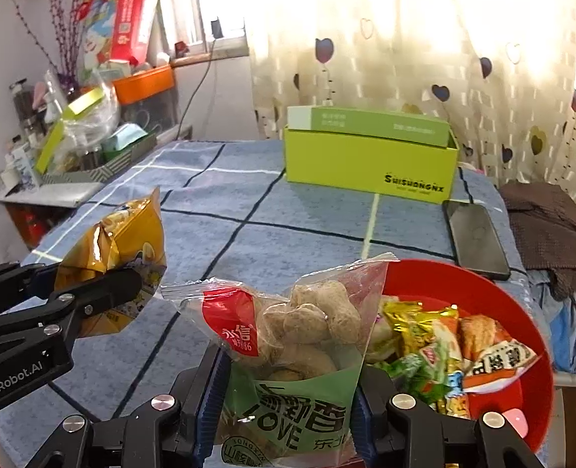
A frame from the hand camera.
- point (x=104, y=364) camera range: 25 cm
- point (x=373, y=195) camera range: 46 cm
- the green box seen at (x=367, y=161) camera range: 44 cm
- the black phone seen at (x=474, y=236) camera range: 36 cm
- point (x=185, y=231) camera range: 42 cm
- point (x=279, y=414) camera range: 8 cm
